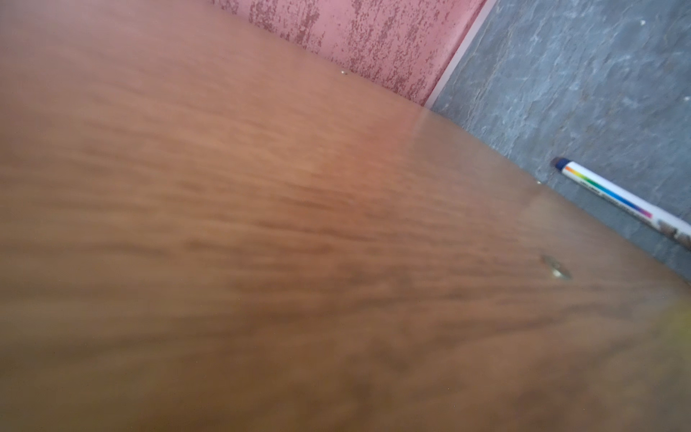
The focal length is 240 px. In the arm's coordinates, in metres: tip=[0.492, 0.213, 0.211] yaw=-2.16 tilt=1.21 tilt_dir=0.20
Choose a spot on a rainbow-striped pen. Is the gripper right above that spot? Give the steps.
Rainbow-striped pen: at (616, 198)
Spot straight below the gripper: (574, 317)
Offset right in the image ≈ 0.039 m
Offset up in the image ≈ 0.077 m
Image right, in the arm's axes = (cos(yaw), sin(yaw)) = (cos(-2.16), sin(-2.16)) = (-0.556, -0.831)
Image up, in the arm's axes = (-sin(yaw), cos(yaw)) = (0.831, -0.556)
Move = offset right × image right + offset up × image up = 0.039 × (-0.556, -0.831) + 0.077 × (0.831, -0.556) = (0.042, -0.075) m
Target = tip + move = (0.492, 0.213) + (0.042, -0.075) = (0.534, 0.138) m
Length of the move = √(0.042² + (-0.075)²) = 0.086 m
Lined up (within 0.02 m)? 0.086 ≥ 0.02, so no
